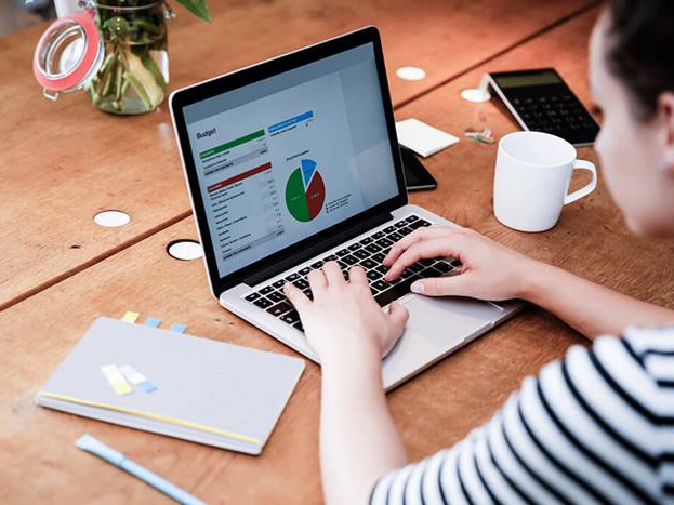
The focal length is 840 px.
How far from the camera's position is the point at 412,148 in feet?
4.89

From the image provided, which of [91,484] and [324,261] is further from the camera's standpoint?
[324,261]

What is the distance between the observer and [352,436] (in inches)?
33.2

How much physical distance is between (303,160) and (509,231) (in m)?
0.36

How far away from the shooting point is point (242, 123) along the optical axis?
1.07 m

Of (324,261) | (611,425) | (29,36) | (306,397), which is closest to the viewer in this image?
(611,425)

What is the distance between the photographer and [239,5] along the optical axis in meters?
2.00

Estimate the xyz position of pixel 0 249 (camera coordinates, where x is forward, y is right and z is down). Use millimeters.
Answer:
(1173, -471, -5)

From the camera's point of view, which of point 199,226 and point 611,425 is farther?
point 199,226

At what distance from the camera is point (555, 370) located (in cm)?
69

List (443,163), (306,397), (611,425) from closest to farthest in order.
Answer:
(611,425), (306,397), (443,163)

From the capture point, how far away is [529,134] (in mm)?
1329

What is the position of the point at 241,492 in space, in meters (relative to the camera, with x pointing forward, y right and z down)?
(0.83, -0.09, 0.24)

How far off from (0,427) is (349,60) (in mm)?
654

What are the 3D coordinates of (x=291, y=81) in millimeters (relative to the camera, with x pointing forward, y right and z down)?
(1112, -60, -226)

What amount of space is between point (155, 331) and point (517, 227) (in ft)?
1.92

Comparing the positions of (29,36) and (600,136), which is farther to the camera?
(29,36)

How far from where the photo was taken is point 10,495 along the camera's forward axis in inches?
32.1

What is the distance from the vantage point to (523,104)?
163 centimetres

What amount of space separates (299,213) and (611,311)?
1.38 feet

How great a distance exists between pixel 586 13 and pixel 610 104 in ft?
5.08

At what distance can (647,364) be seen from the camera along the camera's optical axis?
0.64 meters

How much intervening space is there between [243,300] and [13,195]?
469 mm
